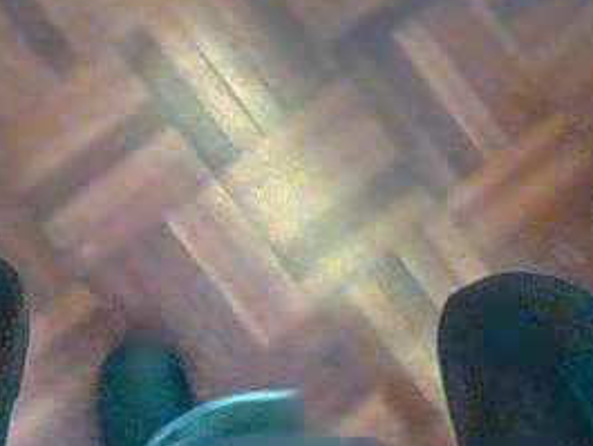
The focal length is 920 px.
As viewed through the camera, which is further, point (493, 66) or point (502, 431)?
point (493, 66)

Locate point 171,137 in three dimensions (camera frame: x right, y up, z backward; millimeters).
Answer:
(-93, 63, -671)

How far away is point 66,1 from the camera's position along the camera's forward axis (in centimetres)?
66.2

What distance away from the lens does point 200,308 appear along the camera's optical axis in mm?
668

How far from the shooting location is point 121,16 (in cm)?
67.0

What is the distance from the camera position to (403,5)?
717 millimetres

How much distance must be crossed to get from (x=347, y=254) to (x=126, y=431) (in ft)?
0.695

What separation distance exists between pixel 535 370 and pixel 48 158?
0.605 meters

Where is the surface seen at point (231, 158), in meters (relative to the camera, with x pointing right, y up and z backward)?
(-0.049, 0.048, -0.680)

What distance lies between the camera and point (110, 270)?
0.655m

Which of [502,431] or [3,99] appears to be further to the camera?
[3,99]

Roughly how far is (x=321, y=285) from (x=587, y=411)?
615mm

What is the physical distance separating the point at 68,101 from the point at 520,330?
23.86 inches

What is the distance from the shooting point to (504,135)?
0.730m

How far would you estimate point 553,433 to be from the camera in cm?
7.8

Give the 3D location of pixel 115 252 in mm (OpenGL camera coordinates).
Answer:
(-133, -21, -657)

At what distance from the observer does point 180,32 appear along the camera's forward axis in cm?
67.9

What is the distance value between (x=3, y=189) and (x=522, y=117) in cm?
39.8

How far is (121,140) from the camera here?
2.173 feet

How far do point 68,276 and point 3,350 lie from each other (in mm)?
577

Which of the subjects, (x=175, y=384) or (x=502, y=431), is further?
(x=175, y=384)
